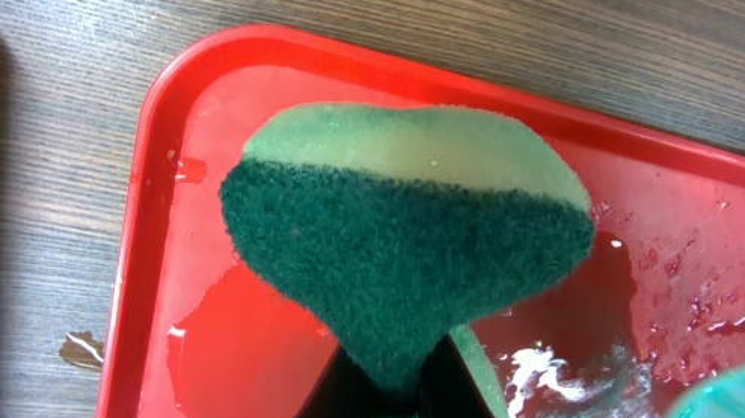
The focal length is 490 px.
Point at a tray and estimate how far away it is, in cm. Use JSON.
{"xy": [727, 276], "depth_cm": 25.5}
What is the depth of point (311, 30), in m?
0.197
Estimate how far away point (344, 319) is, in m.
0.072
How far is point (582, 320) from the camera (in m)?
0.249
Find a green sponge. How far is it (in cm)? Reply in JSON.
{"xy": [406, 213], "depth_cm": 6.7}
